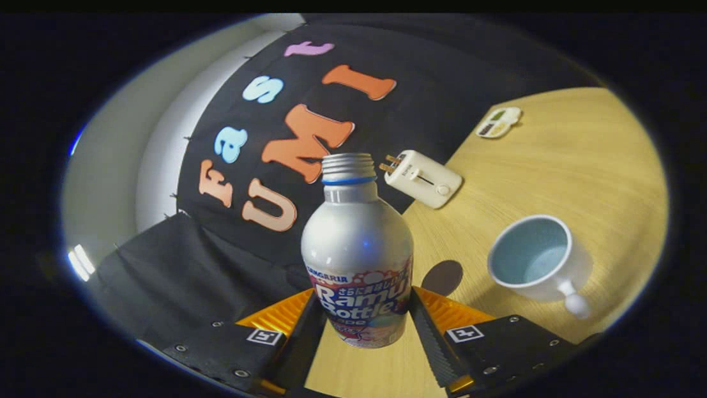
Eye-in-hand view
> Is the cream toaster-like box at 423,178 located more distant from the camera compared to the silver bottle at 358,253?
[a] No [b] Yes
[b] Yes
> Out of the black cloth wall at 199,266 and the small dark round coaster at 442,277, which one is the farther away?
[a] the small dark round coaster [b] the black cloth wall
[b] the black cloth wall
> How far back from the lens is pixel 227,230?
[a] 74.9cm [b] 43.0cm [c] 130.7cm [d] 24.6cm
[c] 130.7cm
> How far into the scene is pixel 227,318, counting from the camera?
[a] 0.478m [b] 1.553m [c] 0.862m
[c] 0.862m
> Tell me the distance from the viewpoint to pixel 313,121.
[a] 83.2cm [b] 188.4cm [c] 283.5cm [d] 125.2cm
[a] 83.2cm
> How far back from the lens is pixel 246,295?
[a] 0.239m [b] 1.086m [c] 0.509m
[b] 1.086m
